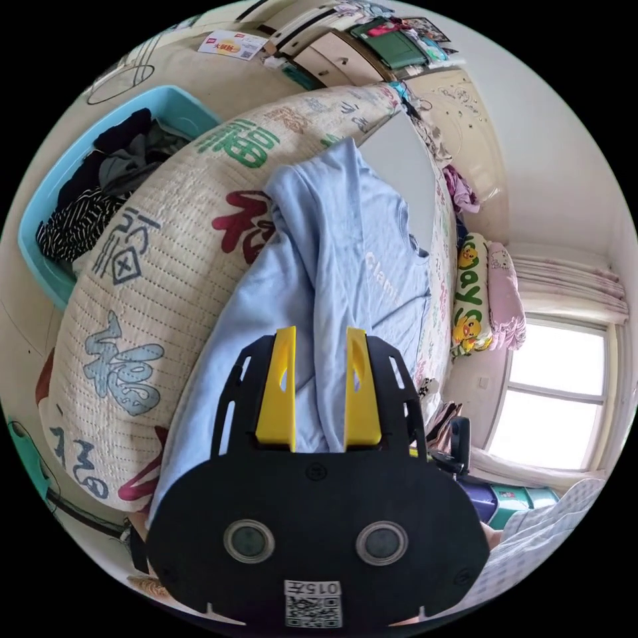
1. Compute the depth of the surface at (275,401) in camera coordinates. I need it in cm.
7.3
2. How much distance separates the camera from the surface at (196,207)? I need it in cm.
15.4
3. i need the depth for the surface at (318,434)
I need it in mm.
294
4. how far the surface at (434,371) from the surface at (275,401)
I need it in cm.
117.4
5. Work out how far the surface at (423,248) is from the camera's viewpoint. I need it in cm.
61.7
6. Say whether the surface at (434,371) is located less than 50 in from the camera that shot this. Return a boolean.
true
